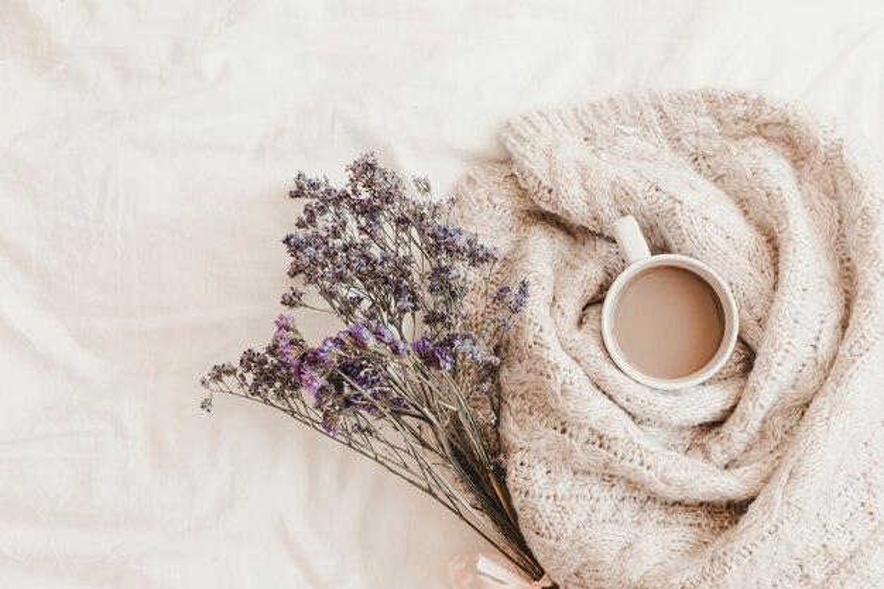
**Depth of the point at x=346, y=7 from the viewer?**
About 89 cm.

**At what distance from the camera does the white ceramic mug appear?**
About 80 cm.

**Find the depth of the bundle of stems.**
About 71 cm.

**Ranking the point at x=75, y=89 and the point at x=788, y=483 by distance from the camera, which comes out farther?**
The point at x=75, y=89.

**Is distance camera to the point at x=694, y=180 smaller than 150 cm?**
Yes.

